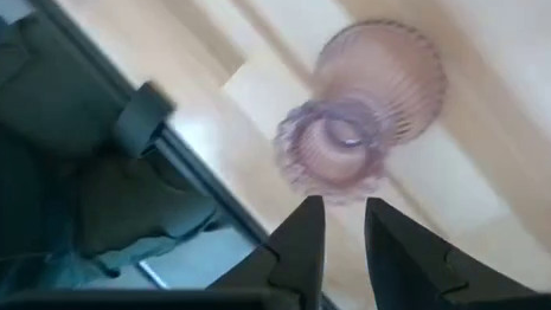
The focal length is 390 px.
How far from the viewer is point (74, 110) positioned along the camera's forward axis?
29.9cm

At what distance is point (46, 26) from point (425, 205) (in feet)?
0.902

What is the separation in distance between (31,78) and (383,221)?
1.002ft

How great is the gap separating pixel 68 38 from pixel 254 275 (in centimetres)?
26.8

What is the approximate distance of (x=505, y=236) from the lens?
204 millimetres

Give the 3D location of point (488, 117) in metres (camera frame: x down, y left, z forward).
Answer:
(-0.018, -0.106, 0.182)

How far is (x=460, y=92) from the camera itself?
0.183m

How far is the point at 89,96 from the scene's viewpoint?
28.6 centimetres

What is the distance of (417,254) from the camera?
6.9 centimetres

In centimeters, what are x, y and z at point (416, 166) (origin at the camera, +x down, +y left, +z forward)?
(0.6, -7.8, 20.8)

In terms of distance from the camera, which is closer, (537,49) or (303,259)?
(303,259)

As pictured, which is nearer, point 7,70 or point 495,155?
point 495,155

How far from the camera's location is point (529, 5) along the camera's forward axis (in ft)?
0.513

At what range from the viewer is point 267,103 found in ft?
0.757

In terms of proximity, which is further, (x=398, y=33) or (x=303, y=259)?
(x=398, y=33)

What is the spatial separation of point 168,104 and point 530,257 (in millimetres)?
236

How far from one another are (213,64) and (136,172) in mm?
112

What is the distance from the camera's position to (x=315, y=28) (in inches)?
7.86

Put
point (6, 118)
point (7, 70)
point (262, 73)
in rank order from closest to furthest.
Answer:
point (262, 73)
point (7, 70)
point (6, 118)

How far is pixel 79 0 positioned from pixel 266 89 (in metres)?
0.136

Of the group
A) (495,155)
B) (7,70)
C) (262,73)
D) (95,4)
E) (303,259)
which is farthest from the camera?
(7,70)

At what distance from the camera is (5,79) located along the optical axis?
1.008 ft

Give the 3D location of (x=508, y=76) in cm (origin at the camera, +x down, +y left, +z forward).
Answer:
(-3.7, -11.0, 17.1)
